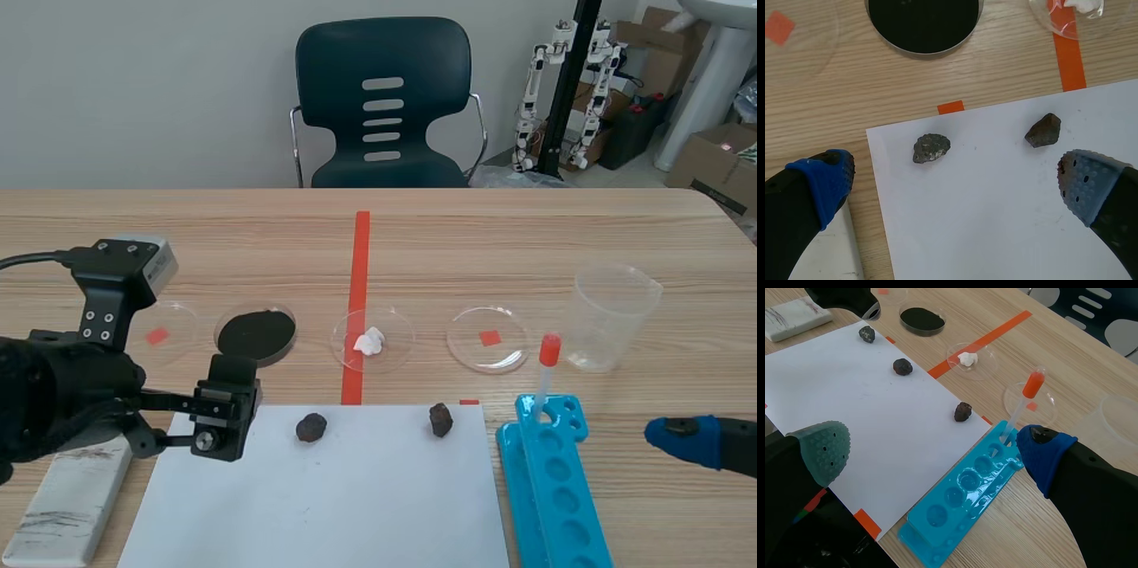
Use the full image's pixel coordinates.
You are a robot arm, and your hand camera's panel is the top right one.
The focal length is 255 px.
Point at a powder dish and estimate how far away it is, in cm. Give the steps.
Pixel: (923, 22)
Edge pixels: (876, 29), (974, 29)
Apparent span = 974 - 876 = 98 px
True span ≈ 7.4 cm
Depth = focal length * true span / apparent span = 255 * 7.4 / 98 = 19.3 cm
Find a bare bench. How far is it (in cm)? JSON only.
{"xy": [855, 96], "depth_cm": 19.3}
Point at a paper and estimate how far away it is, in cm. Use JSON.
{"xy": [983, 245], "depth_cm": 19.9}
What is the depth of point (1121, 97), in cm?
20.5
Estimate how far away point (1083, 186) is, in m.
0.093
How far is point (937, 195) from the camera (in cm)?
19.7
